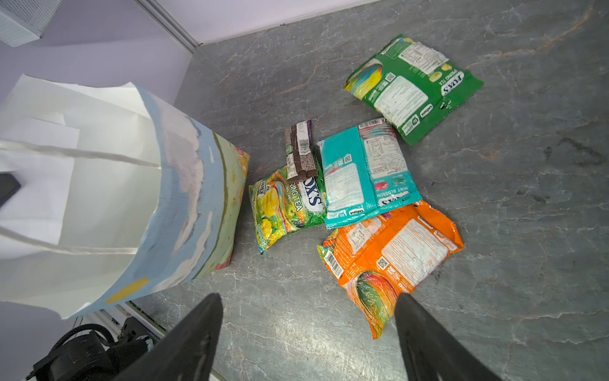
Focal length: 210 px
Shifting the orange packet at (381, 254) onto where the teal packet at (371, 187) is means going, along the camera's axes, 0.5 cm left, 8.0 cm up and 2.7 cm forward.
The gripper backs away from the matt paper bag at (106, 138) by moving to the right.
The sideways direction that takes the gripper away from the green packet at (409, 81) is left.
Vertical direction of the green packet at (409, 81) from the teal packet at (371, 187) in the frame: up
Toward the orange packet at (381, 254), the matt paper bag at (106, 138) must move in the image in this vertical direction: down.
